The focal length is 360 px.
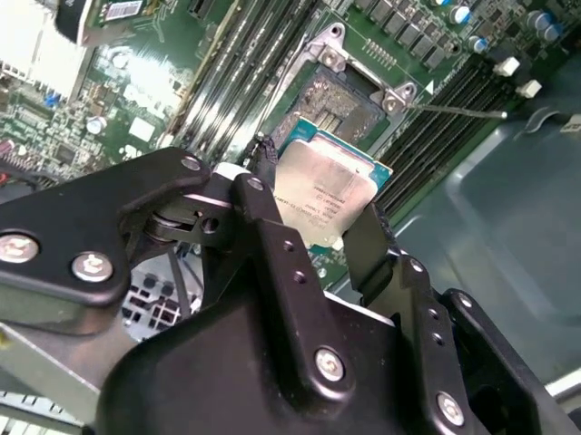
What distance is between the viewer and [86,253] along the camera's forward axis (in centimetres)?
6.5

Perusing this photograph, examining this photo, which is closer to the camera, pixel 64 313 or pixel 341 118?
pixel 64 313

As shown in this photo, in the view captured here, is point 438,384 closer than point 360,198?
Yes

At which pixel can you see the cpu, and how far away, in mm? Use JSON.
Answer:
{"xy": [336, 187], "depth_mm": 150}

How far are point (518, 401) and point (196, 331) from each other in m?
0.080

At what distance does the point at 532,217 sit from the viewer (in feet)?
0.593

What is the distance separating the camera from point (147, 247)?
0.100 metres

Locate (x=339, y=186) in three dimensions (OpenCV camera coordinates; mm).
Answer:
(21, -12, 150)

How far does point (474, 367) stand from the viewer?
0.332 ft

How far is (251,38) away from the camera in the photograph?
20.0 centimetres

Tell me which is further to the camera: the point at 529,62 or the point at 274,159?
the point at 529,62

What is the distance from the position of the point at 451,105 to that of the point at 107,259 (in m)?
0.218

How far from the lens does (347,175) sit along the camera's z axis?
0.147 m

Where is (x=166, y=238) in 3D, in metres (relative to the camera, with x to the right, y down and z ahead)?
(-0.036, 0.007, 0.104)

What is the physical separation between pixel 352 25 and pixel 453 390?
0.618 ft

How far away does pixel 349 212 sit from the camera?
0.516 ft

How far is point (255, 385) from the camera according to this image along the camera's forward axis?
0.061 meters

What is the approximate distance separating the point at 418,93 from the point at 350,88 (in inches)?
1.65
